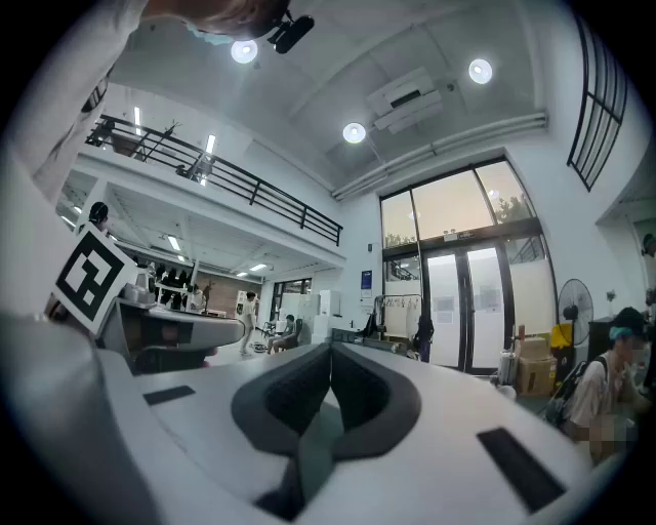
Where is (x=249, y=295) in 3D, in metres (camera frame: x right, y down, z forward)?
(-2.116, 0.789, 3.719)

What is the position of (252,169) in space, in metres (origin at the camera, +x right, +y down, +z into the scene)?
(-1.831, -2.245, 3.057)

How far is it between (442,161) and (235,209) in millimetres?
4728

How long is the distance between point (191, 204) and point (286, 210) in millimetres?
1953

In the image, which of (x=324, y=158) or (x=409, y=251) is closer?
(x=409, y=251)

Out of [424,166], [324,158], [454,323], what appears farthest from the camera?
[324,158]

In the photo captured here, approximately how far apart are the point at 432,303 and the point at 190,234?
19.693ft

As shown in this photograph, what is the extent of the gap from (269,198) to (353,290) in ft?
9.924

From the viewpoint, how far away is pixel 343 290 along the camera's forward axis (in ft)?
13.539

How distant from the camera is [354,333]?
10.476 feet

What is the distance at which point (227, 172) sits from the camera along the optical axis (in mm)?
2542

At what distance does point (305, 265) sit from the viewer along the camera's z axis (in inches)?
209.14

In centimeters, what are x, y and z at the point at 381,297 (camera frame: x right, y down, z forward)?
(110.9, 70.6, 324.7)

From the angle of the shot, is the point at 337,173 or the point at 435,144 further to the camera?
the point at 337,173

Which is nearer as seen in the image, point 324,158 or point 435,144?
point 435,144

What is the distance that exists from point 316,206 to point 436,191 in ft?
10.673

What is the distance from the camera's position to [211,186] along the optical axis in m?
2.489

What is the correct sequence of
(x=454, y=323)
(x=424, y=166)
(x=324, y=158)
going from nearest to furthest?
(x=454, y=323)
(x=424, y=166)
(x=324, y=158)

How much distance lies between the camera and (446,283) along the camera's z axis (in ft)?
8.830

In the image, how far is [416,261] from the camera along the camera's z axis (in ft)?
10.679

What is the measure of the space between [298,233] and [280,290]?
4.216 metres

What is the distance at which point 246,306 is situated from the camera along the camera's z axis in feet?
11.836

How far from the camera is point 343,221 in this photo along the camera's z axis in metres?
4.870
